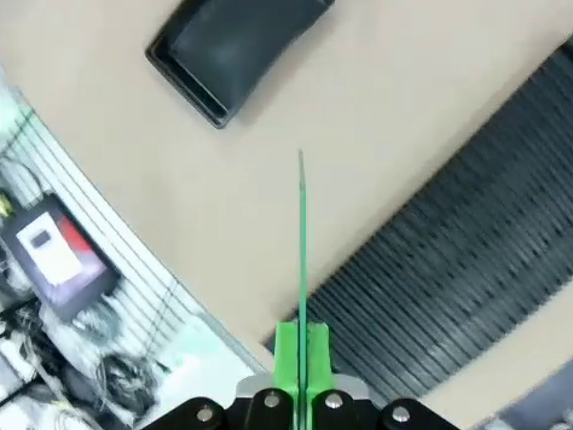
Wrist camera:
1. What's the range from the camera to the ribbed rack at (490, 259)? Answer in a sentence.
The ribbed rack at (490, 259) sits about 39.7 centimetres away.
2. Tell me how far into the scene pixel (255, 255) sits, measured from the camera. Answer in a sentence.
Pixel (255, 255) sits about 51.1 centimetres away.
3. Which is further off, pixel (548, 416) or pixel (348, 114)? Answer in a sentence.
Pixel (548, 416) is further away.
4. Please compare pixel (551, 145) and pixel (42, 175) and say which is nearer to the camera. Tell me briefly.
Pixel (551, 145).
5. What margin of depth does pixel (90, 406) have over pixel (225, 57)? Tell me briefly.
Roughly 41.6 centimetres.
